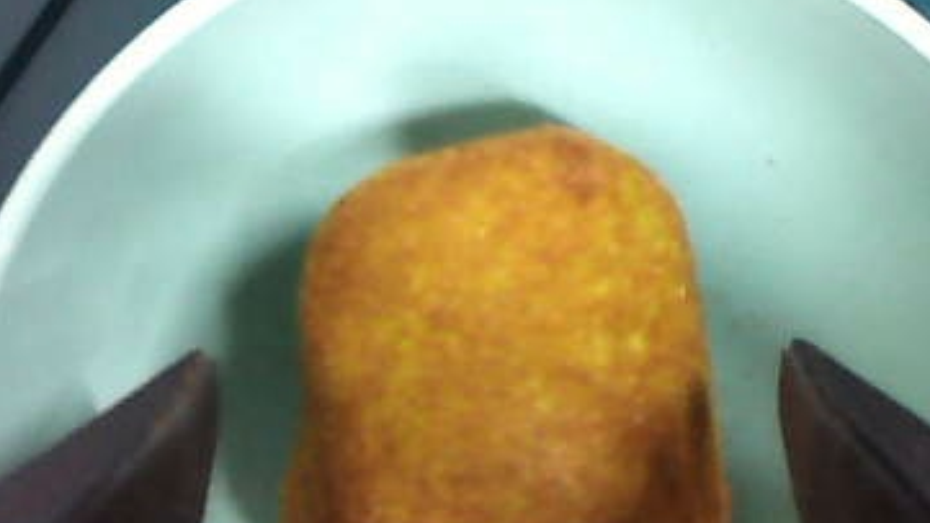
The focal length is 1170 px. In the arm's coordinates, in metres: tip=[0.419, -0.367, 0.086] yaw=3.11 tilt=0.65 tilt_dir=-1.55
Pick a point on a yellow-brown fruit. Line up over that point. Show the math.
Yellow-brown fruit: pixel (511, 446)
Where the gripper would land: (514, 382)
Error right in the picture ≈ 0.000 m
Error up in the picture ≈ -0.006 m
Picture right, in the arm's axes = (cos(yaw), sin(yaw)) = (cos(3.11), sin(3.11)) = (-1.000, 0.032)
Picture up, in the arm's axes = (-sin(yaw), cos(yaw)) = (-0.032, -1.000)
Move = error right × picture right + error up × picture up = 0.000 × (-1.000, 0.032) + (-0.006) × (-0.032, -1.000) = (0.000, 0.006) m
Target = tip + move = (0.419, -0.367) + (0.000, 0.006) = (0.419, -0.361) m
Distance to move = √(0.000² + 0.006²) = 0.006 m
Lined up already (within 0.02 m)? 0.006 < 0.02, so yes
